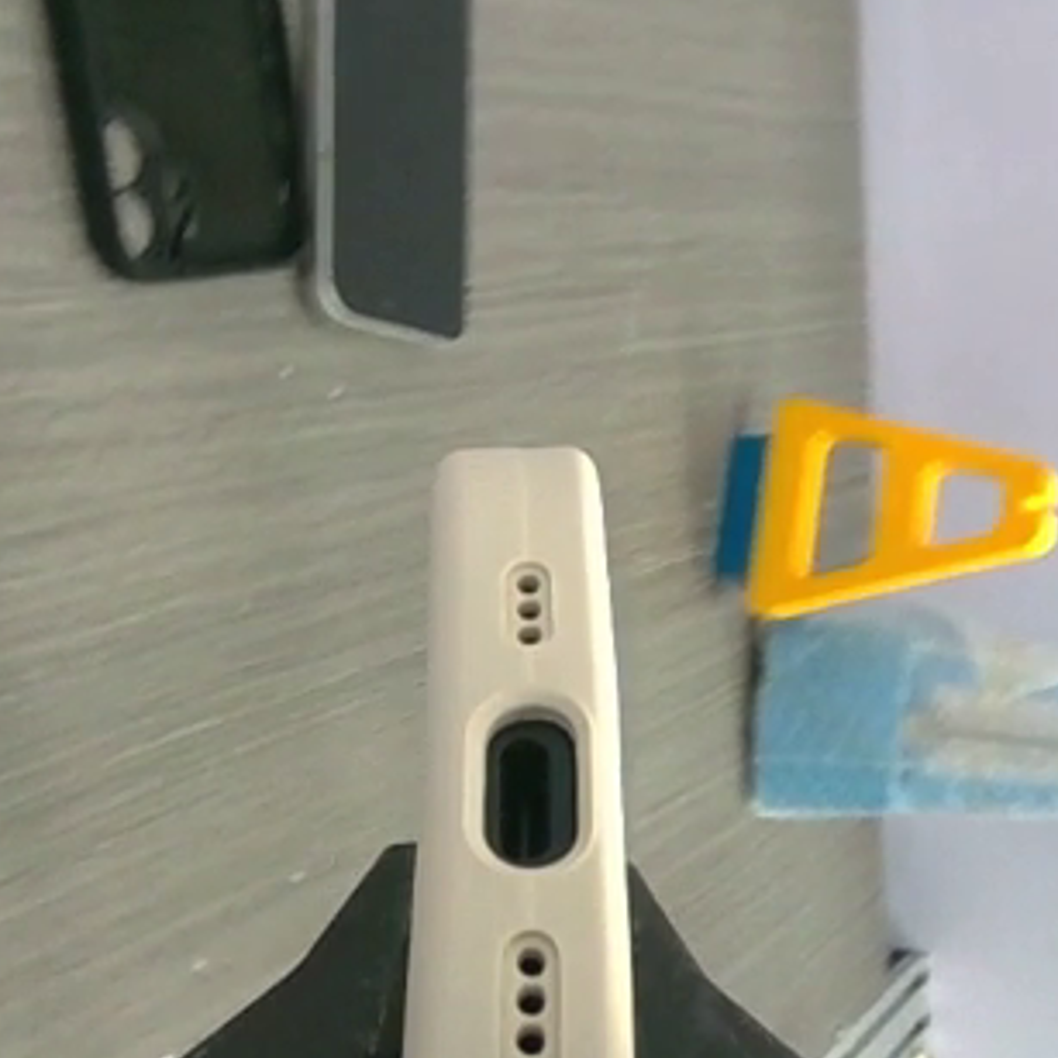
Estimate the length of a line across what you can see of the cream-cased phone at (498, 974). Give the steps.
Actual span ≈ 1.3 cm
Edge pixels: (409, 973), (630, 977)
Span in the image = √((630 − 409)² + (977 − 973)²) = 221 px
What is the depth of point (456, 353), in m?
0.51
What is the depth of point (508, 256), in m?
0.53
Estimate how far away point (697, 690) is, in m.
0.66
